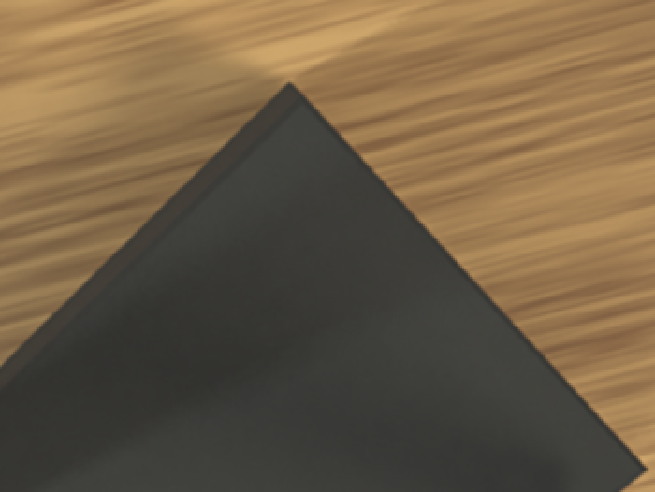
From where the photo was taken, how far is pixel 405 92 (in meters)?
0.13

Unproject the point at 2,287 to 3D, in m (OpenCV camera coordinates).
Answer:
(-0.053, 0.007, 0.135)

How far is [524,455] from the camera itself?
114mm

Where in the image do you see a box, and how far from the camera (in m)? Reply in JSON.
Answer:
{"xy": [210, 485], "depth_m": 0.111}

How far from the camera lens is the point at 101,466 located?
0.11m

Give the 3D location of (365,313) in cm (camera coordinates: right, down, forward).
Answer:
(0.5, 0.9, 10.7)

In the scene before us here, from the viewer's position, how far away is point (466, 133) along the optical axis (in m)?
0.14

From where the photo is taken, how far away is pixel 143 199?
13.3 centimetres

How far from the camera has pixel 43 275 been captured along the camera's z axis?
13.5 centimetres

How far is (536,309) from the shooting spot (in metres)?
0.14

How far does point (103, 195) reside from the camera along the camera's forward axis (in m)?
0.13
